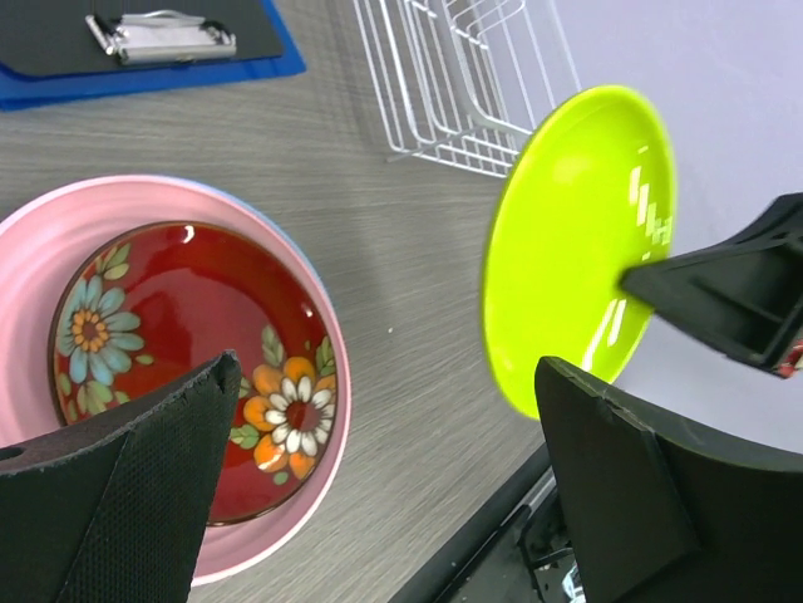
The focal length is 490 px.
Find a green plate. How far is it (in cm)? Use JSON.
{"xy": [586, 206], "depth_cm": 23.5}
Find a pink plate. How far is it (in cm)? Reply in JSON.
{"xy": [48, 238], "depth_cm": 21.5}
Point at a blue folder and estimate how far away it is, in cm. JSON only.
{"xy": [20, 93], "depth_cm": 23.6}
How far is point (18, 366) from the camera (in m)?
0.20
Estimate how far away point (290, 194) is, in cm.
36.4
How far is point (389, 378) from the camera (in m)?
0.39
